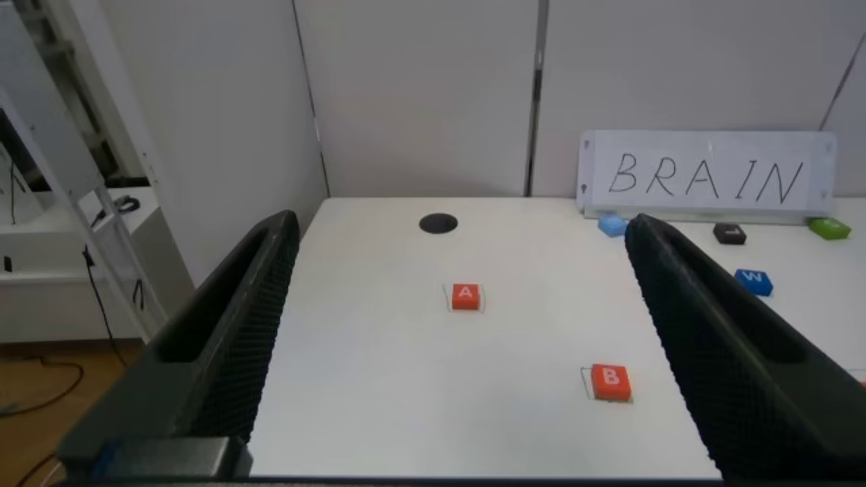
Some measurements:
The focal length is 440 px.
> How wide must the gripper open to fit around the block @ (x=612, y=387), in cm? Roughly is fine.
3 centimeters or so.
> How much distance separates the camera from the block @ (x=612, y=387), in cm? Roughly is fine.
The depth is 40 centimeters.
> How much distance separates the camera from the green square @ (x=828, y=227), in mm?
Its depth is about 584 millimeters.
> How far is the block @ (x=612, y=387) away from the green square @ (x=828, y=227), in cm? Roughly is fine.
45 centimeters
